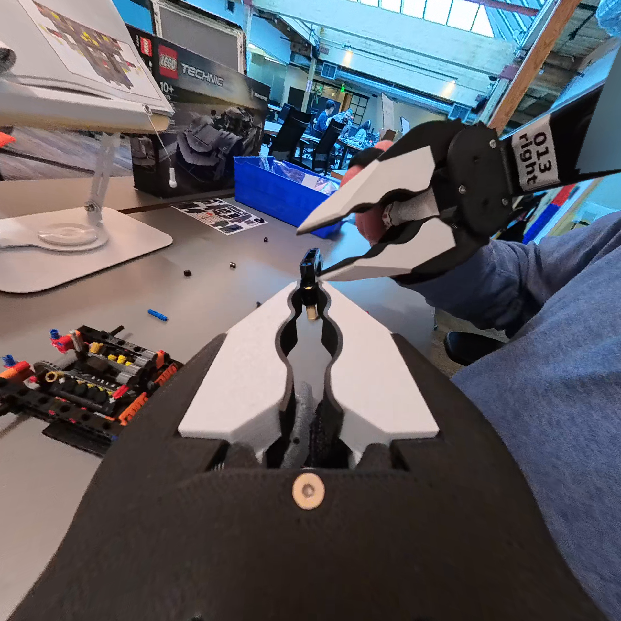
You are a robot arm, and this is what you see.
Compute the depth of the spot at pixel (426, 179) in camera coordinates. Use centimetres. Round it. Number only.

17

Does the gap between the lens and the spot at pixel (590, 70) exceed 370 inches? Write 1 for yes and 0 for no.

0

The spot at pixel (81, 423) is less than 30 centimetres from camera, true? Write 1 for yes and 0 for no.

1

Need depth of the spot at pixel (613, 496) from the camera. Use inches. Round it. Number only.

5

